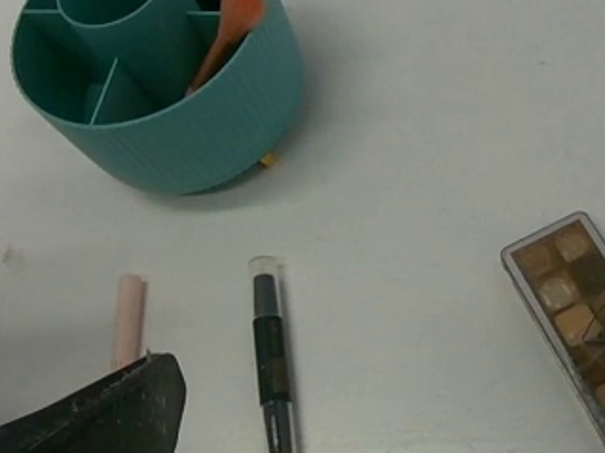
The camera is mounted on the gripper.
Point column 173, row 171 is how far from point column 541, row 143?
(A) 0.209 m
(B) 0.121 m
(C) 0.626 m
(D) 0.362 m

A

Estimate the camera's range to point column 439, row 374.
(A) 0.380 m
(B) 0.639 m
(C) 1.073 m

A

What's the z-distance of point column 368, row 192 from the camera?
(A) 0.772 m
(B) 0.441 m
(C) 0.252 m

B

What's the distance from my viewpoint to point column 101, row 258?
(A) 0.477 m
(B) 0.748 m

A

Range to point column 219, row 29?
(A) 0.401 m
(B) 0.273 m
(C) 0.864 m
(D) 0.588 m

A

